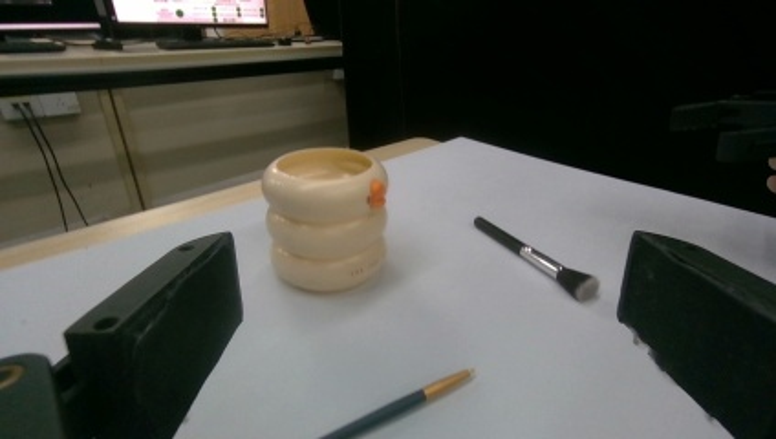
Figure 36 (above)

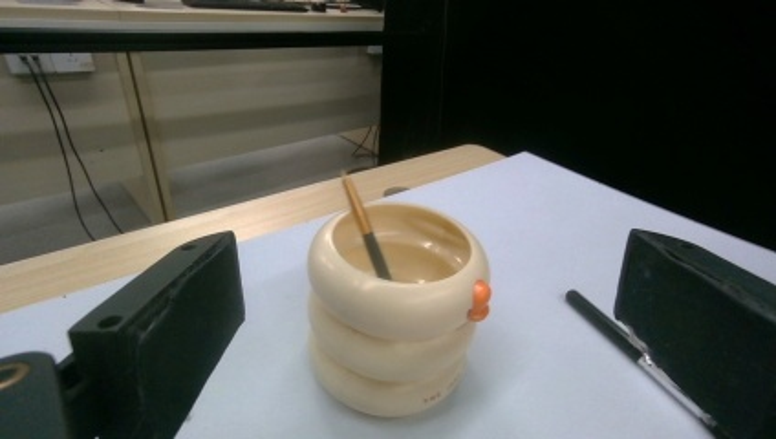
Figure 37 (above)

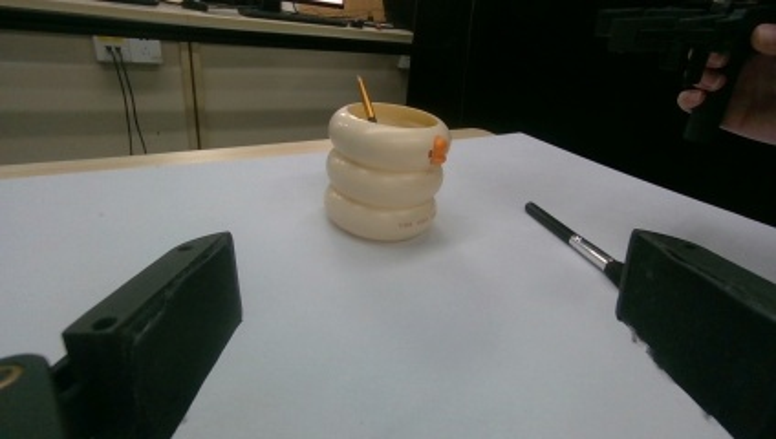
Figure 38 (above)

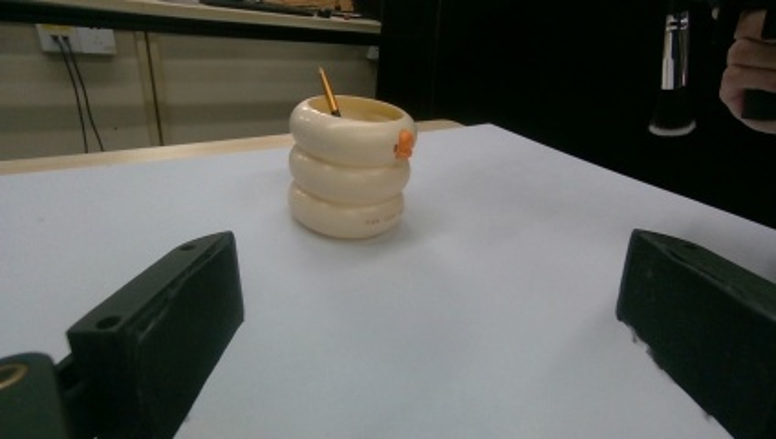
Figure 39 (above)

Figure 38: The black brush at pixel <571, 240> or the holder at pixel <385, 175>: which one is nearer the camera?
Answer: The holder, I think.
